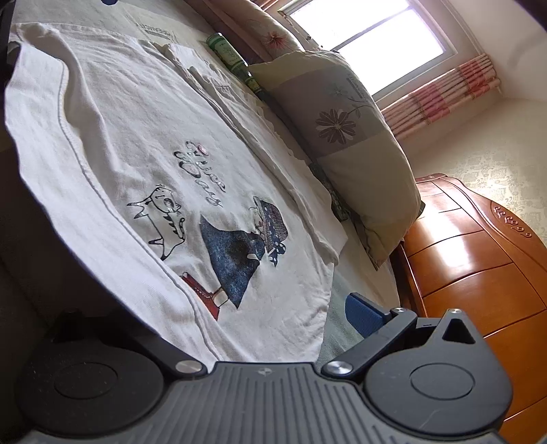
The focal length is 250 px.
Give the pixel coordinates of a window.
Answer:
(369, 24)

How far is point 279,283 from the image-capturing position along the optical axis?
0.24m

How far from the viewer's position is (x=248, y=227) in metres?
0.24

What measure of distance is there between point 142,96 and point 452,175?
6.388 feet

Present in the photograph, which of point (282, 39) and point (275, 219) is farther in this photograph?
point (282, 39)

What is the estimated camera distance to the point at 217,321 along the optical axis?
160 millimetres

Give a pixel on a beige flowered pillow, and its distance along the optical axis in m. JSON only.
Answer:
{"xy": [348, 143], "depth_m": 0.602}

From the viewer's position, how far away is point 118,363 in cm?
5.1

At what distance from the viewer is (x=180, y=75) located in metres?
0.31

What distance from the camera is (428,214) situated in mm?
1087

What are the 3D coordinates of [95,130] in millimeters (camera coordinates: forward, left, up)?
(138, 118, 72)

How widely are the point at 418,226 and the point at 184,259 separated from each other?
1181 millimetres

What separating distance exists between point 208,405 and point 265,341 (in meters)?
0.15

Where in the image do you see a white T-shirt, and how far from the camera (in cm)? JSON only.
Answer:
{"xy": [143, 136], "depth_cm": 18.6}

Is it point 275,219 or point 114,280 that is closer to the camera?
point 114,280

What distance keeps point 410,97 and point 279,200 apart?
2.40m

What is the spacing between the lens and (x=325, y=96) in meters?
0.58

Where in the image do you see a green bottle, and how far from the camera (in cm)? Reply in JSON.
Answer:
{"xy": [229, 55], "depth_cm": 53.1}

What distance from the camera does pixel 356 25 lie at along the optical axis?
1827 mm

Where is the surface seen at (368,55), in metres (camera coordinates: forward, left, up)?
(1.970, -1.051, 1.828)

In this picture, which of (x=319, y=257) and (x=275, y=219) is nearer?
(x=275, y=219)

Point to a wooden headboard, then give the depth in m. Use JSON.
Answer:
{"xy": [479, 259], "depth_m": 0.665}
